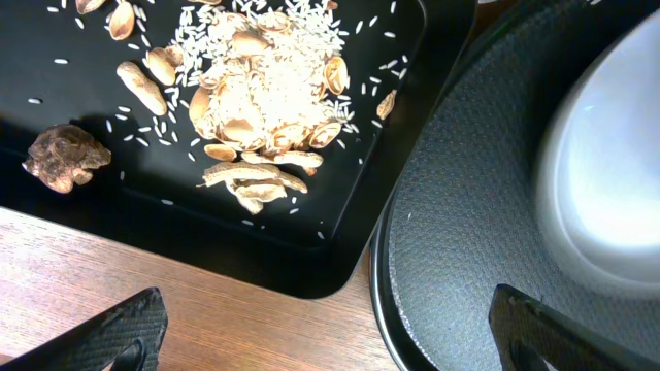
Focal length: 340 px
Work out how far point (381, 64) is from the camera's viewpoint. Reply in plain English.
Point (381, 64) is at a depth of 189 millimetres.

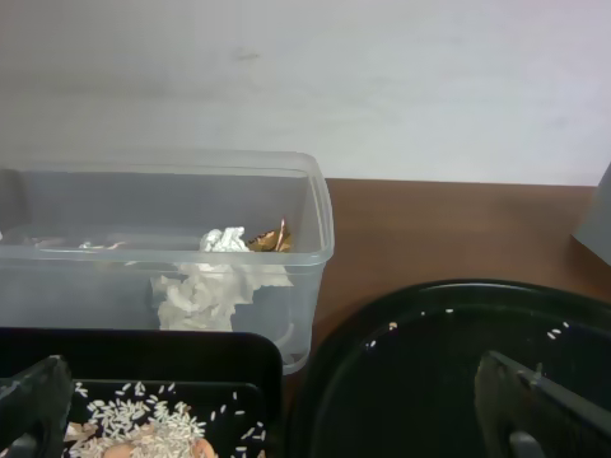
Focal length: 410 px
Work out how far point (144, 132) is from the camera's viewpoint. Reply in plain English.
Point (144, 132) is at a depth of 572 millimetres.

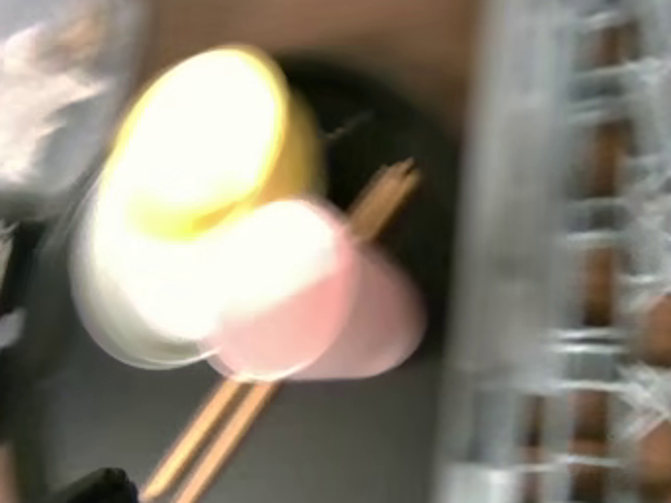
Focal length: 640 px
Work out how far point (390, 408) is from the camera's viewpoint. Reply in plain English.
Point (390, 408) is at a depth of 321 millimetres.

